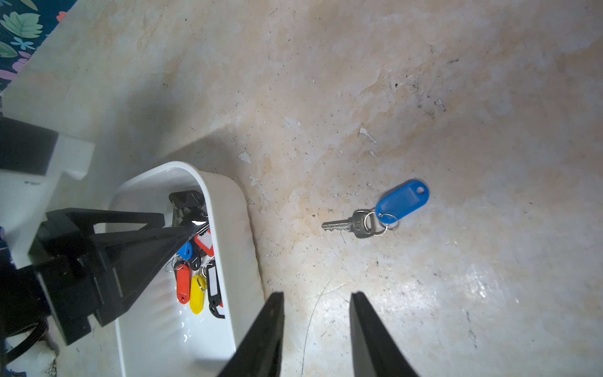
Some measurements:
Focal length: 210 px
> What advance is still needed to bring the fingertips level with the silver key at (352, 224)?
10.3 cm
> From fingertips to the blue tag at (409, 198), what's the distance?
13.1 cm
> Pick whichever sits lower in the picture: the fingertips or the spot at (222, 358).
The spot at (222, 358)
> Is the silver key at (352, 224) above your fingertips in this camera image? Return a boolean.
True
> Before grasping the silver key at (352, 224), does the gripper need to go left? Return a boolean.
False
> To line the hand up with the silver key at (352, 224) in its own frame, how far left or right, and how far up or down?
Right: 4.2 cm, down: 3.4 cm
